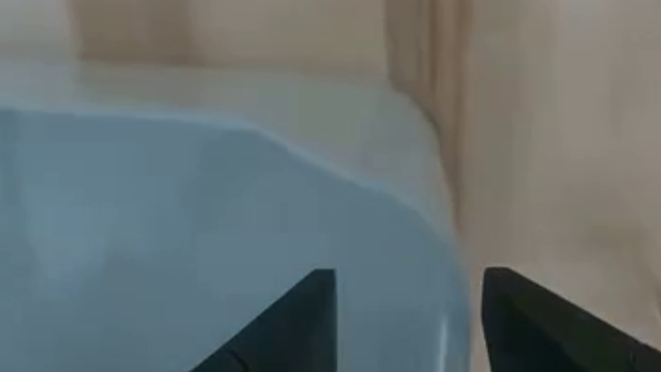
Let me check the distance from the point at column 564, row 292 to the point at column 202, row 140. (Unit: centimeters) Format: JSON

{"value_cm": 11.5}

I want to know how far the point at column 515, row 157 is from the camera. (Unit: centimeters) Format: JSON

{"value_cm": 16.7}

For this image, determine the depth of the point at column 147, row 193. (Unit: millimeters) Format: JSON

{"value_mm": 188}

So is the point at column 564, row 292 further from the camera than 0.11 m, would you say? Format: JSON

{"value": true}

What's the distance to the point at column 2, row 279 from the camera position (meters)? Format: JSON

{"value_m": 0.209}

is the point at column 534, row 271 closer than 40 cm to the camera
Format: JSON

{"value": true}

